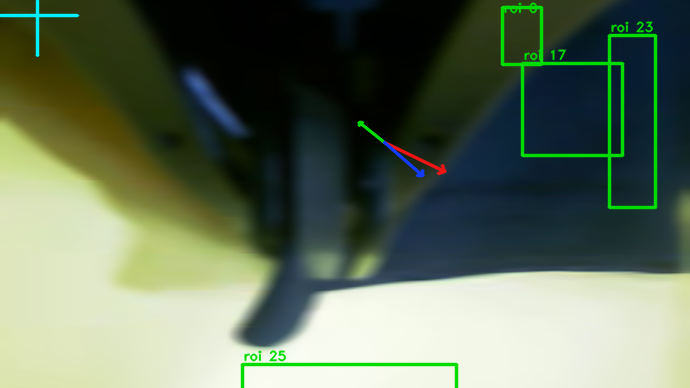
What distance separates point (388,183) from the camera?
9 cm
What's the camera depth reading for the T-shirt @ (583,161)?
16 cm
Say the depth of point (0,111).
11 cm
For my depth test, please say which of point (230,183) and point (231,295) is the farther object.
point (231,295)
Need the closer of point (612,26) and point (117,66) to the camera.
point (117,66)
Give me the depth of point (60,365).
11 cm
